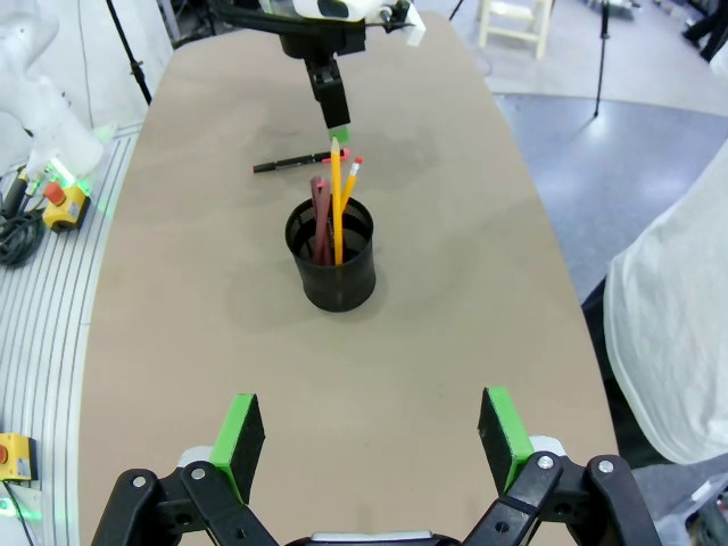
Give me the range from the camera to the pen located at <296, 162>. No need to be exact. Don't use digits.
twenty-one inches
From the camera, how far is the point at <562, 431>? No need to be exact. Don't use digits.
fifteen inches
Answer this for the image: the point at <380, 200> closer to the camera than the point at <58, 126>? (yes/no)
yes
